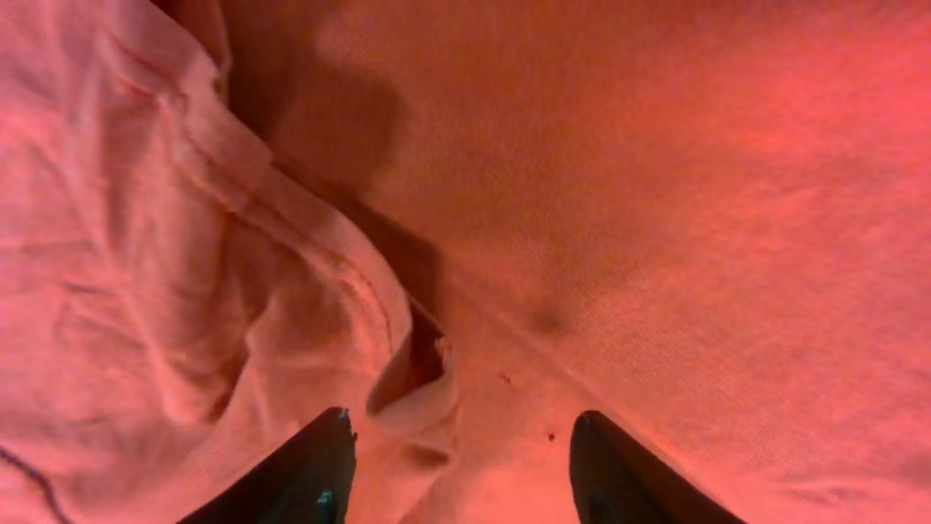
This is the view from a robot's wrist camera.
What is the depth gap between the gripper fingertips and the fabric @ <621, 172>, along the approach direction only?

1.3 in

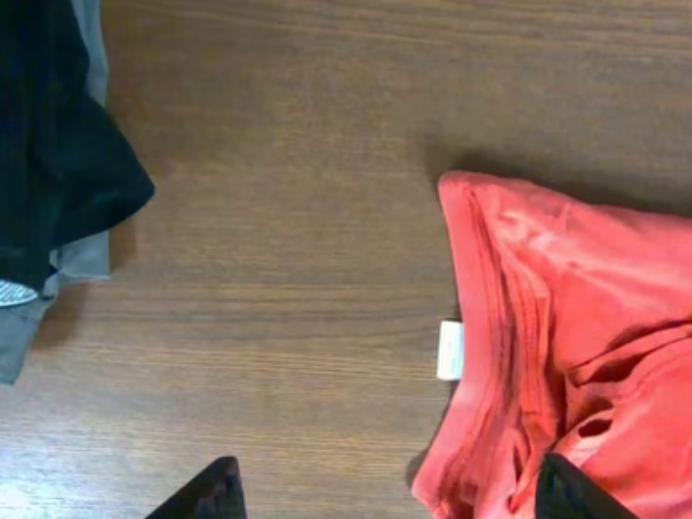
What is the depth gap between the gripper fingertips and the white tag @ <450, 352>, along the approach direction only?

8.3 in

